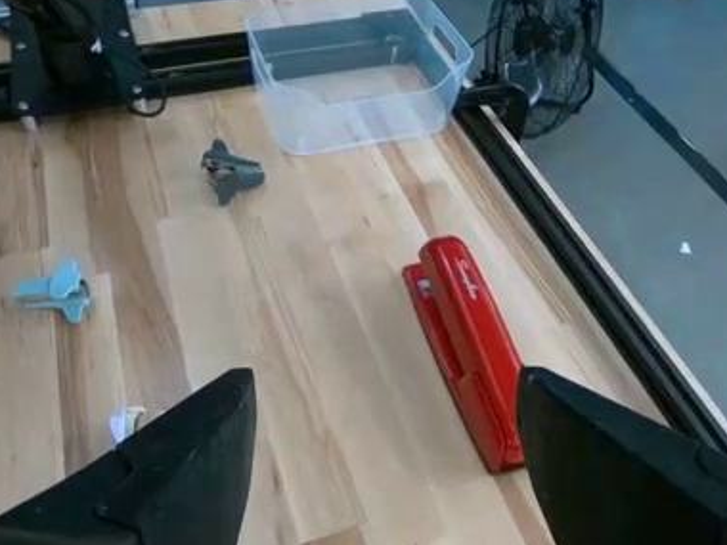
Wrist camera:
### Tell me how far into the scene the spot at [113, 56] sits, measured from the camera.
~61.6 cm

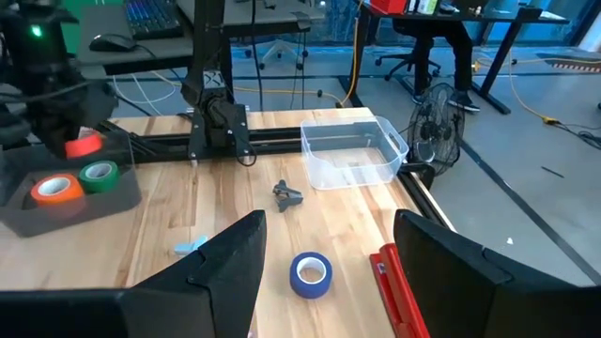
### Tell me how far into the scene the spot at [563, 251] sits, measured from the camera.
~162.2 cm

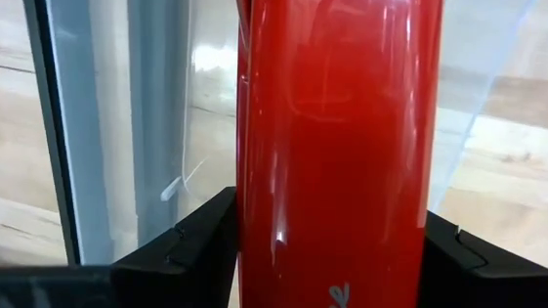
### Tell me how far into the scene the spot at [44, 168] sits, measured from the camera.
~22.4 cm

